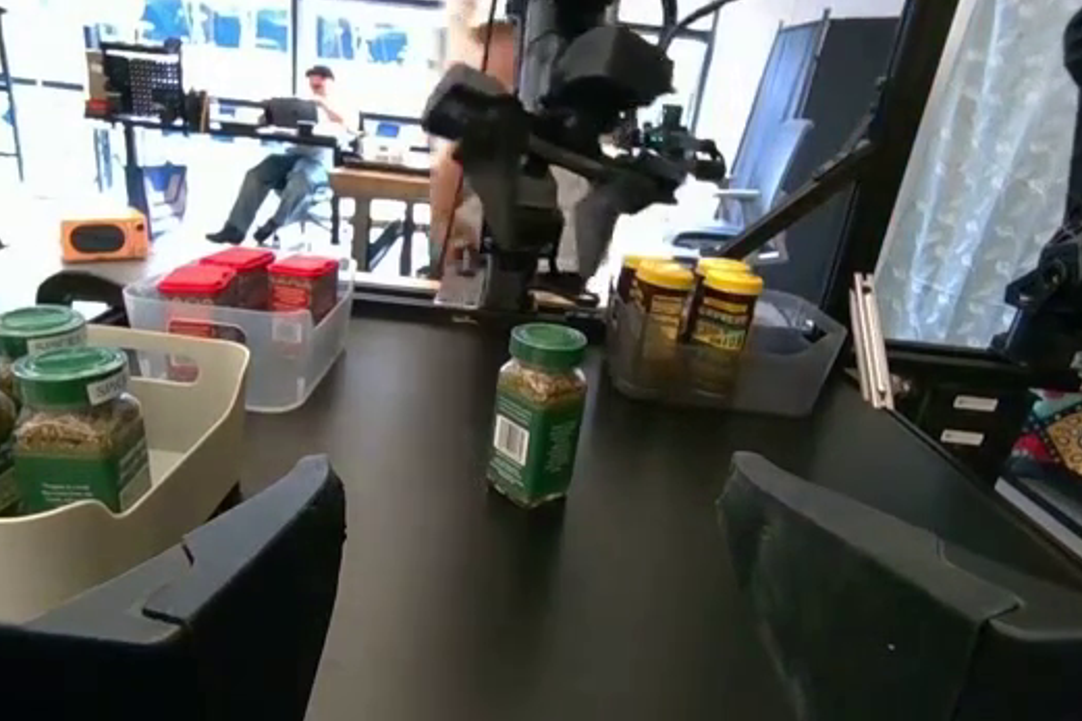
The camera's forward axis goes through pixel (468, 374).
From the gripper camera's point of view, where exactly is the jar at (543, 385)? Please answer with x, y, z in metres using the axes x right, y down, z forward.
[0.044, 0.006, 0.400]
